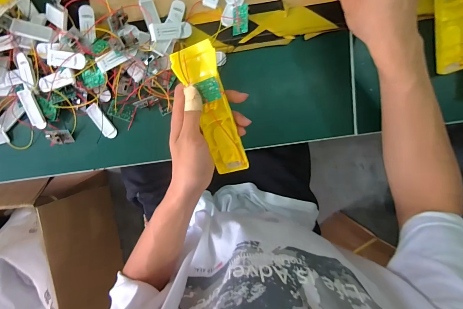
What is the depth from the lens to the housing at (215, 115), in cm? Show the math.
Edge pixels: (188, 46), (242, 170)
Physical span parallel to the image plane ≈ 16.6 cm
Apparent span = √((242 − 188)² + (170 − 46)²) = 135 px
Focal length ≈ 260 px
Distance = focal length × physical span / apparent span = 260 × 16.6 / 135 = 32.0 cm
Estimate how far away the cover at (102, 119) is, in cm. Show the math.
Edge pixels: (89, 105), (114, 138)
Physical span parallel to the image plane ≈ 6.4 cm
Apparent span = √((114 − 89)² + (138 − 105)²) = 41 px
Distance = focal length × physical span / apparent span = 260 × 6.4 / 41 = 40.6 cm
